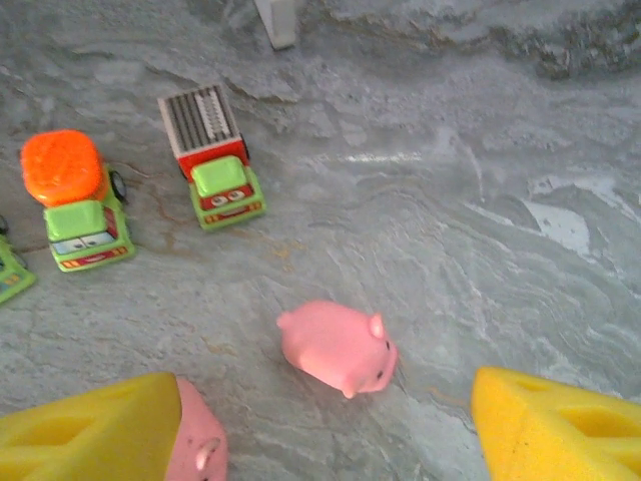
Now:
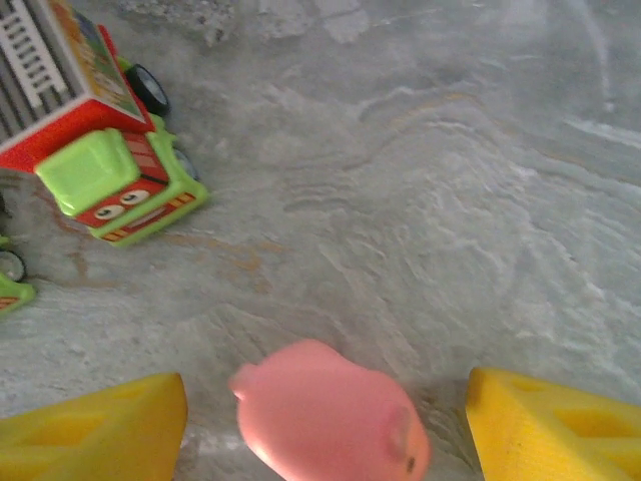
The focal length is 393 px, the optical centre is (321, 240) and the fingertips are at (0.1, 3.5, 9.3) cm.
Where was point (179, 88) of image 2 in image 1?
[257, 151]
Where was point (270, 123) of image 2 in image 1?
[307, 178]
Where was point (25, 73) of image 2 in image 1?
[209, 122]
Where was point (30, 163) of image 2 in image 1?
[193, 164]
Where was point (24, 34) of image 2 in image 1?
[213, 106]
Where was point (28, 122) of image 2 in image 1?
[205, 143]
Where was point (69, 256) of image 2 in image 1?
[163, 233]
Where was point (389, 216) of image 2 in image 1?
[368, 237]
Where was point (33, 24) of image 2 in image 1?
[219, 103]
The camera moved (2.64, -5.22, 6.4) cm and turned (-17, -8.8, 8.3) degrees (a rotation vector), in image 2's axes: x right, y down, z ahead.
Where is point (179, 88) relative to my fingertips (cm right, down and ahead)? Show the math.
In image 1: (257, 151)
Lens distortion: small
With the camera's turn undone = (257, 151) rotated by (17, 8.8, -8.3) degrees = (292, 26)
Disparity in x = 292 − 179 = 113 px
Pixels from centre = 292 − 321 = -29 px
Depth = (focal length × move right − pixels from centre × move ahead) / disparity = (393 × 2.64 − (-29) × 6.4) / 113 = (1037.52 − (-185.6)) / 113 = 1223.12 / 113 = 10.8 cm
Right of the camera = (x − centre x) × depth / focal length = (179 − 321) × 10.8 / 393 = -3.9 cm
Down from the camera = (y − centre y) × depth / focal length = (88 − 240) × 10.8 / 393 = -4.2 cm
Offset = (right, down, depth) − fingertips = (-3.9, -4.2, 10.8) − (0.1, 3.5, 9.3) = (-4.0, -7.7, 1.5) cm
Would the fingertips close on that exact spot? no
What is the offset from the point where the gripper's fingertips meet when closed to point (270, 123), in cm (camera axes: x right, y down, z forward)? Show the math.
In image 1: (307, 178)
Lens distortion: small
With the camera's turn undone = (307, 178) rotated by (17, 8.8, -8.3) degrees = (351, 47)
Disparity in x = 351 − 270 = 81 px
Pixels from centre = 351 − 321 = 30 px
Depth = (focal length × move right − pixels from centre × move ahead) / disparity = (393 × 2.64 − 30 × 6.4) / 81 = (1037.52 − 192) / 81 = 845.52 / 81 = 10.4 cm
Right of the camera = (x − centre x) × depth / focal length = (270 − 321) × 10.4 / 393 = -1.3 cm
Down from the camera = (y − centre y) × depth / focal length = (123 − 240) × 10.4 / 393 = -3.1 cm
Offset = (right, down, depth) − fingertips = (-1.3, -3.1, 10.4) − (0.1, 3.5, 9.3) = (-1.4, -6.6, 1.1) cm
Would the fingertips close on that exact spot? no
